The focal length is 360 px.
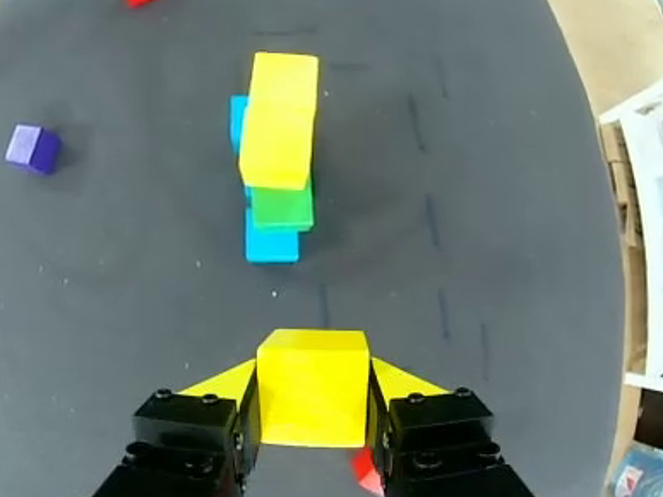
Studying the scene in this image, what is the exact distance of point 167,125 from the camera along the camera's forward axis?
230 mm

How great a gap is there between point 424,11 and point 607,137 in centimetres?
139.6

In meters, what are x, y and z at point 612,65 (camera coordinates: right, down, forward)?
(1.399, -0.879, 1.213)

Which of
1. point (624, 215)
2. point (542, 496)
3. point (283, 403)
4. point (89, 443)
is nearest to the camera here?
point (283, 403)

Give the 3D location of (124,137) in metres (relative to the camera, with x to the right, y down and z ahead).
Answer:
(-0.151, -0.079, 0.225)

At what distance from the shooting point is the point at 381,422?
0.080 meters

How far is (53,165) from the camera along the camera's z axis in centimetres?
21.4

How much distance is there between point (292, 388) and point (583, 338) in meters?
0.290

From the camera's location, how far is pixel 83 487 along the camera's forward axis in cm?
19.3

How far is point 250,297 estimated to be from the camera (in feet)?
0.747

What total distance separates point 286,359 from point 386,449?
0.118 ft

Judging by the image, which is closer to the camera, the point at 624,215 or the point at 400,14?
the point at 400,14

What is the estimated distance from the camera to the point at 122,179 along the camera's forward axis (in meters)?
0.222

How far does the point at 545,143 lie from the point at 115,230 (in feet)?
1.153

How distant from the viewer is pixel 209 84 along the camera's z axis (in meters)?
0.237

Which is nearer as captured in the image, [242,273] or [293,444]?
[293,444]

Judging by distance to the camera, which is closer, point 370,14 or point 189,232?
point 189,232

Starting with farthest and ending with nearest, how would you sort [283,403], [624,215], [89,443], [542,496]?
[624,215], [542,496], [89,443], [283,403]

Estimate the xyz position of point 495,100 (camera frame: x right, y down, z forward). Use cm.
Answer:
(14.1, -12.5, 26.7)

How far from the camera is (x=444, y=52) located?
0.265m

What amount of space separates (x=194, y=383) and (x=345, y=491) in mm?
134

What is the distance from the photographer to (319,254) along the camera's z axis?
0.236 m

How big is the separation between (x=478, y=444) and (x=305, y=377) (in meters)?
0.048
